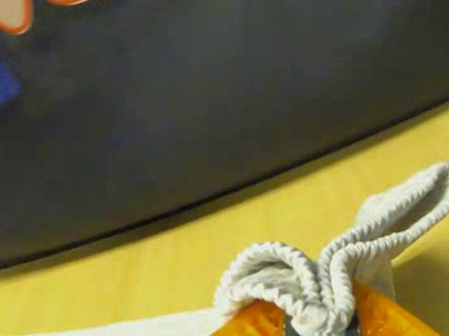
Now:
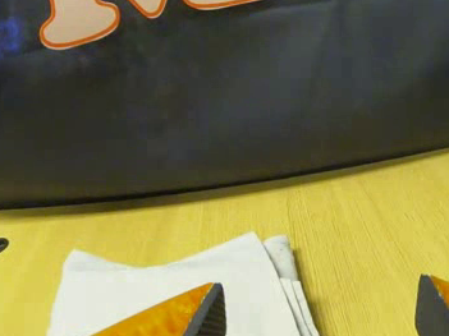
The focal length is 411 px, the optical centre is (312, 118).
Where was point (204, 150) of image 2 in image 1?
[150, 169]
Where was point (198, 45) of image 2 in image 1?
[92, 48]
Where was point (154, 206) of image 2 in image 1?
[125, 242]
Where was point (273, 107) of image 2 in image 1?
[211, 98]
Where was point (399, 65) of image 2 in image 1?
[361, 4]
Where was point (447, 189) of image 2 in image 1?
out of view
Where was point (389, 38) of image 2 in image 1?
out of view
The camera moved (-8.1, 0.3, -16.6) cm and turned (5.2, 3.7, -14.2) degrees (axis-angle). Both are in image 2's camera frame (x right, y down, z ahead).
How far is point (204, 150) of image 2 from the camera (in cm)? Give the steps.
In image 1: (150, 169)
Lens distortion: too large to triangulate
Depth ≈ 63.2 cm
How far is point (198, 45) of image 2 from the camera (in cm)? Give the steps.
In image 1: (92, 48)
Lens distortion: too large to triangulate
Depth ≈ 56.6 cm
